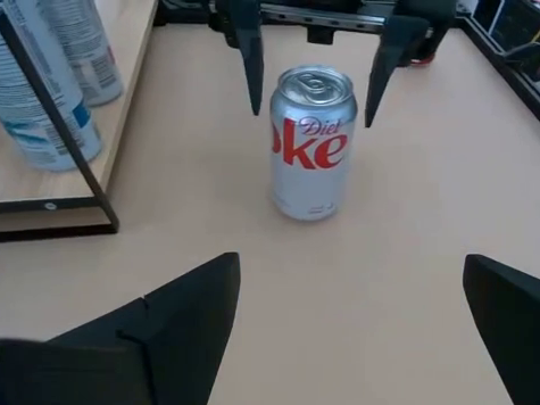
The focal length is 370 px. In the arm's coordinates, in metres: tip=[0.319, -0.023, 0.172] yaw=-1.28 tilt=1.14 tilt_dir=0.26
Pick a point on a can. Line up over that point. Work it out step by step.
Can: pixel (313, 107)
Where the gripper would land: below the picture
Error right in the picture ≈ -0.011 m
Error up in the picture ≈ 0.156 m
Picture right, in the arm's axes = (cos(yaw), sin(yaw)) = (cos(-1.28), sin(-1.28)) = (0.287, -0.958)
Picture up, in the arm's axes = (-sin(yaw), cos(yaw)) = (0.958, 0.287)
Move = error right × picture right + error up × picture up = -0.011 × (0.287, -0.958) + 0.156 × (0.958, 0.287) = (0.146, 0.055) m
New position = tip + move = (0.319, -0.023) + (0.146, 0.055) = (0.465, 0.032) m
Distance to move = √(0.146² + 0.055²) = 0.156 m
Lined up already (within 0.02 m)? 0.156 ≥ 0.02, so no
